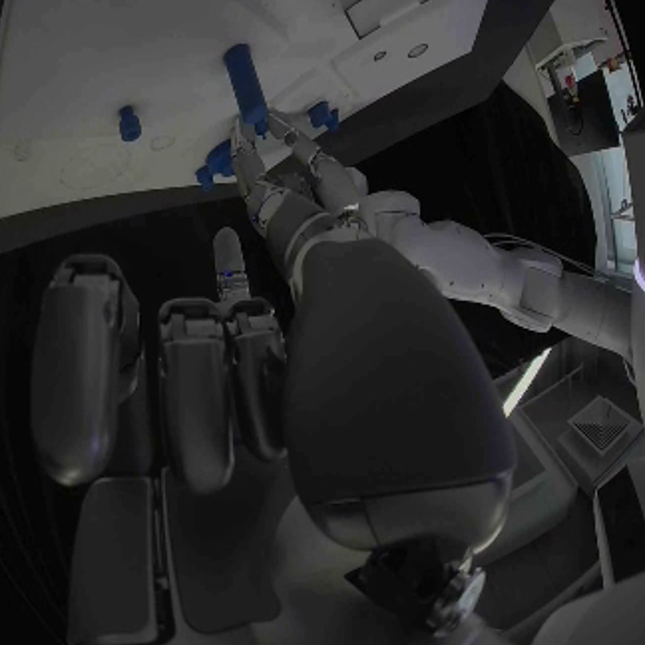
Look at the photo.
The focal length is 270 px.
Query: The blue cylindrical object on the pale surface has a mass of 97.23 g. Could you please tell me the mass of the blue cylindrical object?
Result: Its mass is 97.23 g.
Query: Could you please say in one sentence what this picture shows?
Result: A dim wrist-camera view shows a dark robotic hand in the foreground and another robot arm reaching toward blue objects on a pale surface.
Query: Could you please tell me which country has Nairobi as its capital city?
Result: Nairobi is the capital city of Kenya.
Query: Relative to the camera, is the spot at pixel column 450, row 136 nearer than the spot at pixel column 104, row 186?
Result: no
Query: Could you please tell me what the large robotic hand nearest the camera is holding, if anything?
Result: The large hand nearest the camera does not appear to be holding anything.
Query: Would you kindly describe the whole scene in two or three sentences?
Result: The view is dim and distorted, with the dark, jointed fingers of a robotic hand filling much of the foreground. Beyond it, another robotic arm with slender fingers reaches toward a blue cylindrical object, and a few smaller blue pieces sit nearby on a light-coloured surface. A brighter area with some equipment is visible at the upper right.
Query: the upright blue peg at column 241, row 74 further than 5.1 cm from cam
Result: yes
